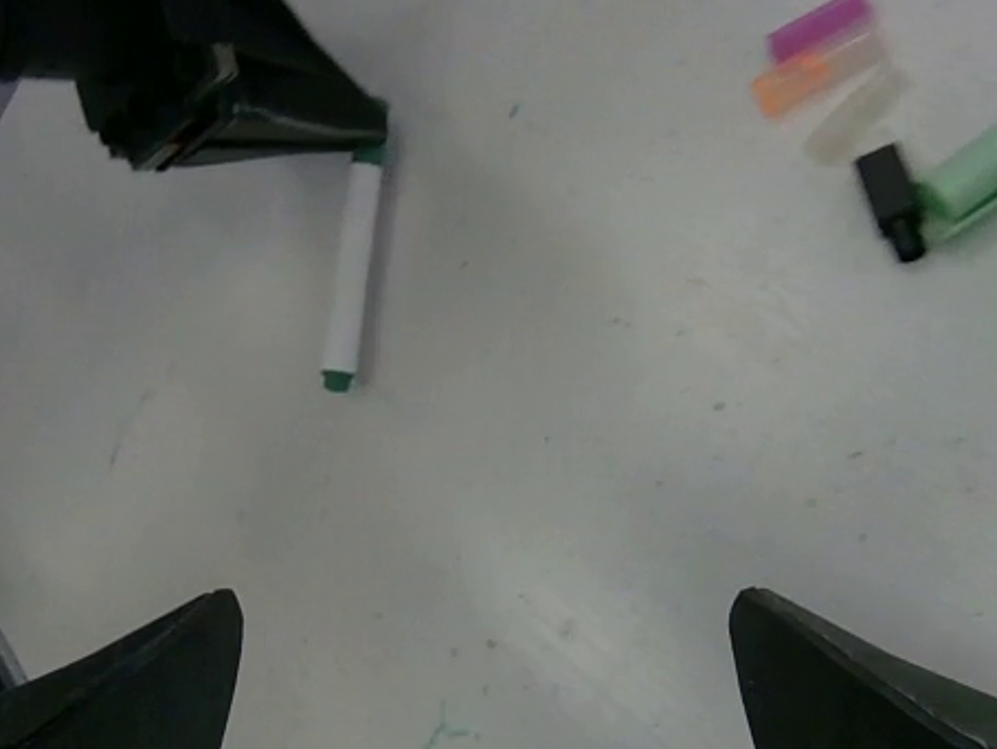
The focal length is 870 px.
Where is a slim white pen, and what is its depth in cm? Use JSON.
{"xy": [365, 179], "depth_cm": 35.2}
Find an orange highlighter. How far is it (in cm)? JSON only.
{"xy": [818, 69], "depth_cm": 27.3}
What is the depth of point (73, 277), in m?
0.468
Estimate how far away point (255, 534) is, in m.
0.366
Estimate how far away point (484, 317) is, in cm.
32.7
